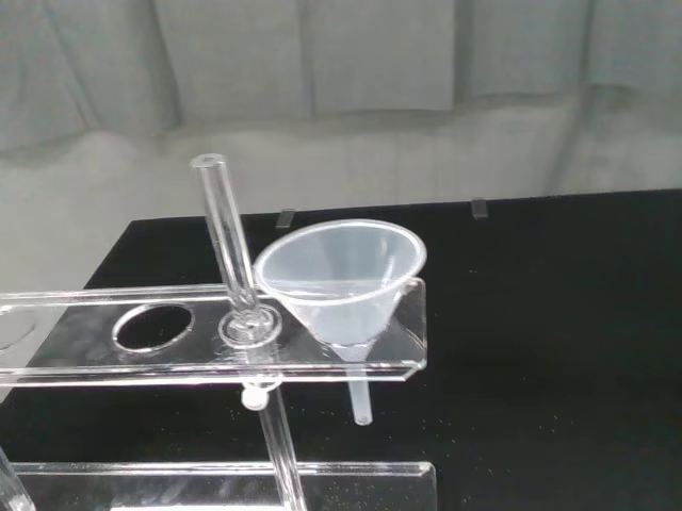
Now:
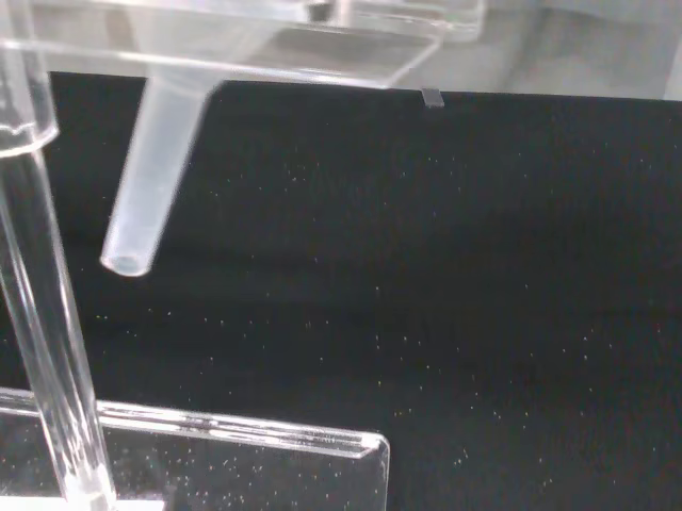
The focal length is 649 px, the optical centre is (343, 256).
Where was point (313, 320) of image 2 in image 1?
[395, 393]
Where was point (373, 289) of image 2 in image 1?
[432, 367]
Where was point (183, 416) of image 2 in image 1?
[328, 459]
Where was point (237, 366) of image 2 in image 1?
[353, 427]
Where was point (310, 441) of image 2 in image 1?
[393, 470]
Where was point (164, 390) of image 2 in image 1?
[316, 443]
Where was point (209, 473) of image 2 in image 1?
[346, 493]
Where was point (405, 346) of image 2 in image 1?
[450, 407]
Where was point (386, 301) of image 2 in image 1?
[440, 376]
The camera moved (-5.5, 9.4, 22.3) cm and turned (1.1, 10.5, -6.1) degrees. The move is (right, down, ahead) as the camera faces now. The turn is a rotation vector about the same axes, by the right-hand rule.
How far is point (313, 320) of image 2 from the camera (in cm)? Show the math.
Match in image 1: (395, 393)
Lens distortion: small
Without the rotation = (395, 393) rotated by (-1.1, -10.5, 6.1) degrees = (260, 405)
Parallax in y = 405 - 320 = 85 px
Pixels from centre = 405 - 256 = 149 px
Depth = (focal length * move down - pixels from centre * move ahead) / parallax = (649 * 9.4 - 149 * 22.3) / 85 = (6100.6 - 3322.7) / 85 = 2777.9 / 85 = 32.7 cm
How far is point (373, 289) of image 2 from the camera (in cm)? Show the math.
Match in image 1: (432, 367)
Lens distortion: small
Without the rotation = (432, 367) rotated by (-1.1, -10.5, 6.1) degrees = (300, 382)
Parallax in y = 382 - 289 = 93 px
Pixels from centre = 382 - 256 = 126 px
Depth = (focal length * move down - pixels from centre * move ahead) / parallax = (649 * 9.4 - 126 * 22.3) / 93 = (6100.6 - 2809.8) / 93 = 3290.8 / 93 = 35.4 cm
